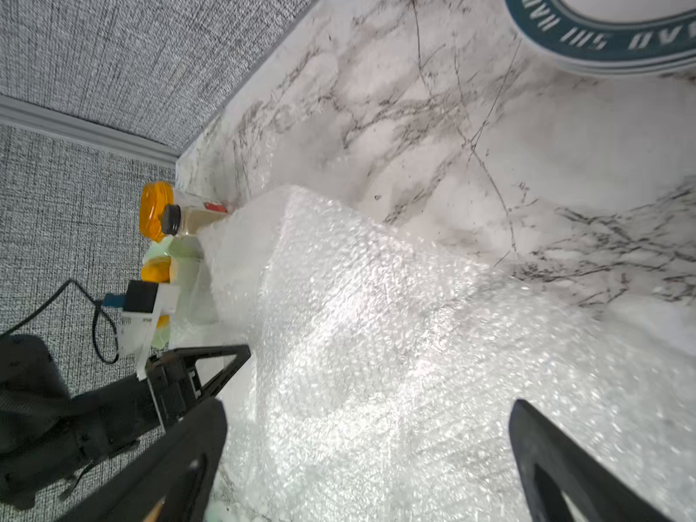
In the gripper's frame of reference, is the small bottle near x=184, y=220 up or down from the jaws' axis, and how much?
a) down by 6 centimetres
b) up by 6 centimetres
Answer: a)
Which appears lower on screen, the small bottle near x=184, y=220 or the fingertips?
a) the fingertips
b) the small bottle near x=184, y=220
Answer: a)
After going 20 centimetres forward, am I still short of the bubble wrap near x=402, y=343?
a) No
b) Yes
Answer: a)
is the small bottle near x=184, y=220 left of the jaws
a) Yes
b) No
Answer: a)
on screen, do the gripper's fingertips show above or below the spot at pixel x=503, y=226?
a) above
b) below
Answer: b)
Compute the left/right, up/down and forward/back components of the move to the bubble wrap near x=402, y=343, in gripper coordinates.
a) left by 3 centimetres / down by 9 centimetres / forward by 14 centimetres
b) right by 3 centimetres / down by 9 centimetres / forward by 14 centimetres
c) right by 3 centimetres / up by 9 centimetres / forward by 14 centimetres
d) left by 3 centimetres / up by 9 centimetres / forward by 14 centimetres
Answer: b)
